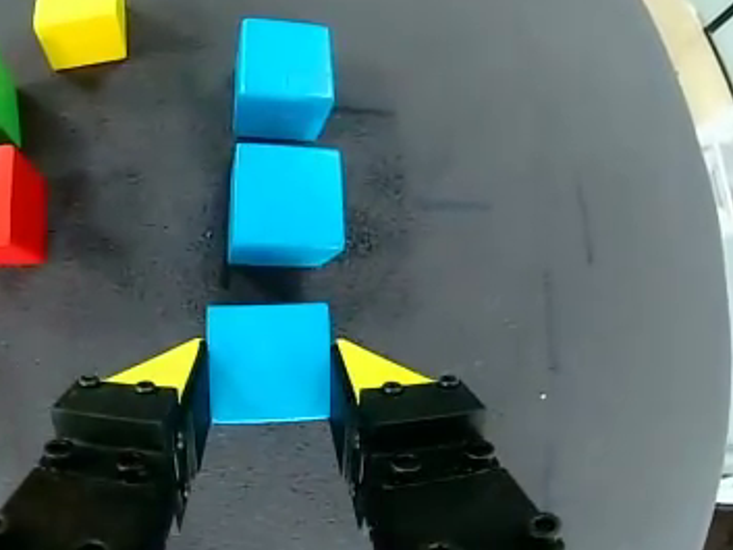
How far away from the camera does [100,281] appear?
120 mm

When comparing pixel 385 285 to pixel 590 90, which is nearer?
pixel 385 285

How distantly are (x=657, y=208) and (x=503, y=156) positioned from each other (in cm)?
11.5

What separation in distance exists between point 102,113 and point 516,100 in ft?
0.576

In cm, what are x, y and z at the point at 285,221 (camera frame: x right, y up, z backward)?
(-2.1, 1.4, -11.4)

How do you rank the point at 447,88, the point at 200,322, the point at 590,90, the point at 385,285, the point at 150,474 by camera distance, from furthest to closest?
the point at 590,90 > the point at 447,88 > the point at 385,285 > the point at 200,322 > the point at 150,474

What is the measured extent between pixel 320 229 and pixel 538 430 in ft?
0.404

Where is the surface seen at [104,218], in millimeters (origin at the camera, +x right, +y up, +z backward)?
(-83, 15, -122)

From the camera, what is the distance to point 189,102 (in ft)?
0.448

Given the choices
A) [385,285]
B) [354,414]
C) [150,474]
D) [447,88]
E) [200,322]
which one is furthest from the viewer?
[447,88]

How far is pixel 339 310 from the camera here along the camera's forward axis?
14.4cm

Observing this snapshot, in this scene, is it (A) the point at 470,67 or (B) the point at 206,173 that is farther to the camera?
(A) the point at 470,67

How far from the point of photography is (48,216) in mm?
116

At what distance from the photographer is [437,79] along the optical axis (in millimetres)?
172

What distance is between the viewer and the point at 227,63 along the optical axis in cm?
14.3

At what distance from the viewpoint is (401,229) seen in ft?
0.509

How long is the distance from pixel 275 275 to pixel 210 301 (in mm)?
22

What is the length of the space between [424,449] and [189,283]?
90 mm

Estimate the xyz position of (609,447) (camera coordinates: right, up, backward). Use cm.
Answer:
(11.7, -8.6, -17.5)

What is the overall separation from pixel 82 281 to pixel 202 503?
0.081 m

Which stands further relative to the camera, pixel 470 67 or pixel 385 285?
pixel 470 67

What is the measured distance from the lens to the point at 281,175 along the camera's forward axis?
115 mm

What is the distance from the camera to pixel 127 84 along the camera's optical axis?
0.130 metres
